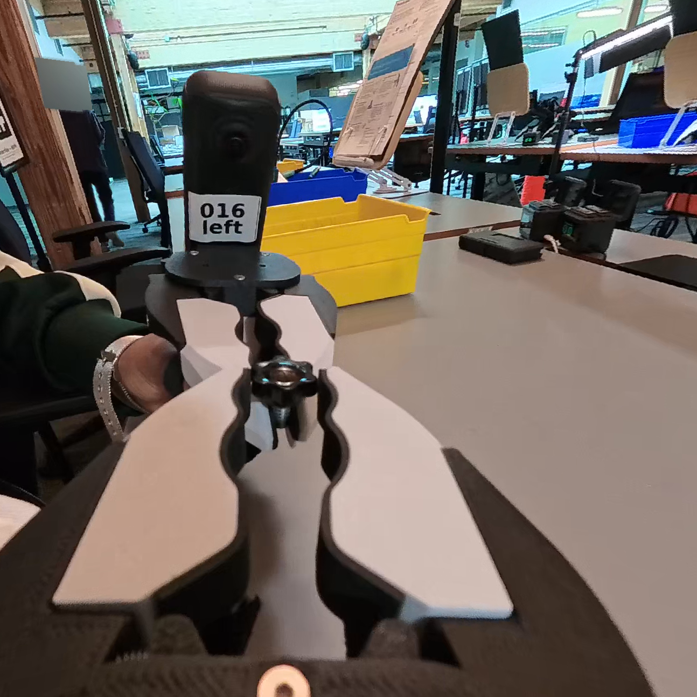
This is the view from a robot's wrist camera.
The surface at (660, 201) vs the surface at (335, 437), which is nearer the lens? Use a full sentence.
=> Between the surface at (660, 201) and the surface at (335, 437), the one closer to the camera is the surface at (335, 437).
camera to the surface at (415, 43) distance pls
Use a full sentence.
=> The z-distance from the camera to the surface at (415, 43) is 123.6 cm.
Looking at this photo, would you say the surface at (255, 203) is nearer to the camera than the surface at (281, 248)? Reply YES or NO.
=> YES
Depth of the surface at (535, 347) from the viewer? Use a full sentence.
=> The distance from the camera to the surface at (535, 347) is 45.3 cm.
